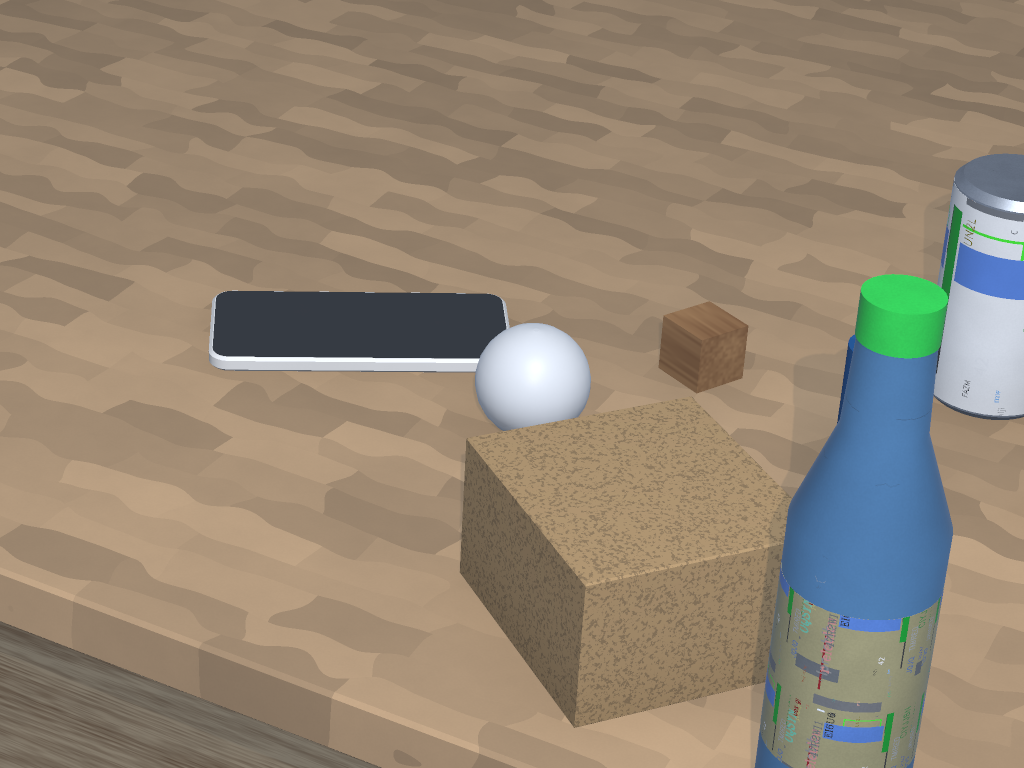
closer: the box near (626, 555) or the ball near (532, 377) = box
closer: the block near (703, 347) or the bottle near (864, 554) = bottle
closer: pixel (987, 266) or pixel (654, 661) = pixel (654, 661)
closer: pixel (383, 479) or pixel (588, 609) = pixel (588, 609)
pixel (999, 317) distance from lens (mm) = 1182
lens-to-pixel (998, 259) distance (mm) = 1168
